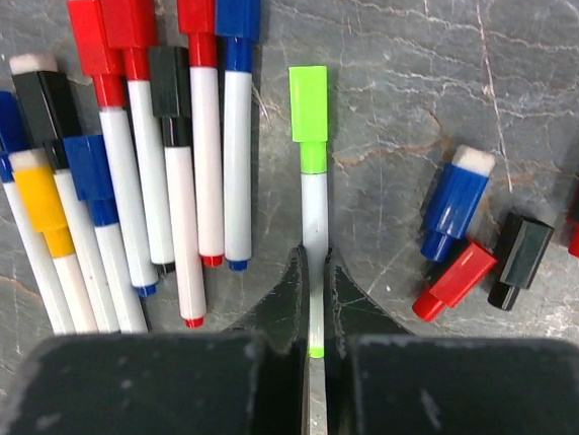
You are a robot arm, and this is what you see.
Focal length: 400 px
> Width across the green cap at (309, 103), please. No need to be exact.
1 centimeter
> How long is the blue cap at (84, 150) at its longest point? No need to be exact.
3 centimeters
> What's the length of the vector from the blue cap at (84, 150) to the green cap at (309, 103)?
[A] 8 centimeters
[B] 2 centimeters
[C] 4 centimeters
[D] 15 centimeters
[A] 8 centimeters
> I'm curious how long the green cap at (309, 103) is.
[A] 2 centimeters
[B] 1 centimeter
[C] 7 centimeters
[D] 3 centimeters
[D] 3 centimeters
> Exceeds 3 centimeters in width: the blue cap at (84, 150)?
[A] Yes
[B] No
[B] No
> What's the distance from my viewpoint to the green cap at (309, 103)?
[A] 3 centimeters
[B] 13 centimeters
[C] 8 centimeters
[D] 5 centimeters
[B] 13 centimeters
